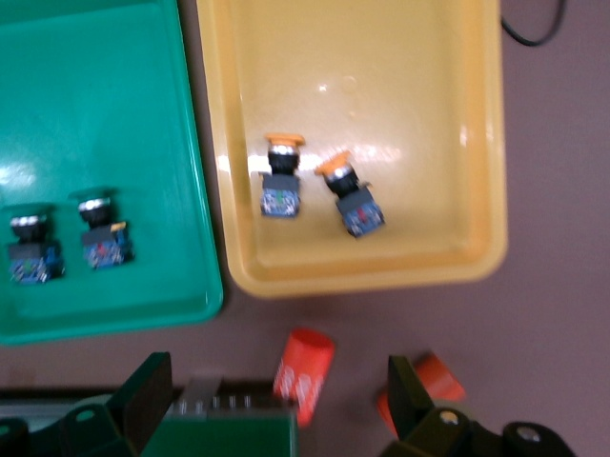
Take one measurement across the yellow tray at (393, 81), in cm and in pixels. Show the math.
Real size ~ 26.7 cm
Opposite edges: (214, 149), (503, 138)
Size in pixels = sqrt((503 - 214)**2 + (149 - 138)**2) = 289 px
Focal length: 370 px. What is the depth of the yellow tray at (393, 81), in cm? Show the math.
Depth = focal length * real size / size in pixels = 370 * 26.7 / 289 = 34.2 cm
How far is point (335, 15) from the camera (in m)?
0.351
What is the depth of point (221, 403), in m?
0.343
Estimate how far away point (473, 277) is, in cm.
35.4
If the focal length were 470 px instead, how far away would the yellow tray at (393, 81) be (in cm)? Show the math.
Depth = focal length * real size / size in pixels = 470 * 26.7 / 289 = 43.4 cm
